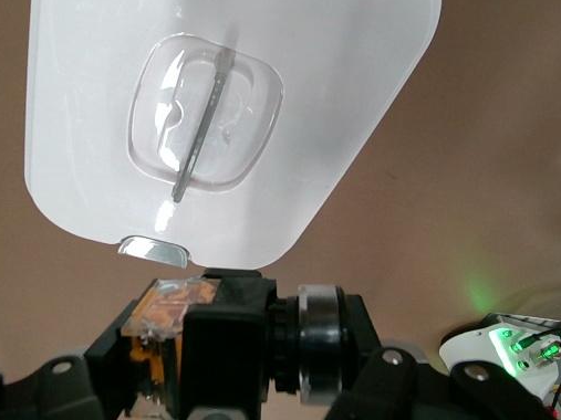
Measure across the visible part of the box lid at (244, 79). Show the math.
True size ~ 24.7 cm
Edges: (27, 66), (399, 89)
Size in pixels = sqrt((399 - 27)**2 + (89 - 66)**2) = 373 px
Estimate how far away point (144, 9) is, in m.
0.252
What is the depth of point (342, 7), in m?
0.252
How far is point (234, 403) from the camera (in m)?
0.120
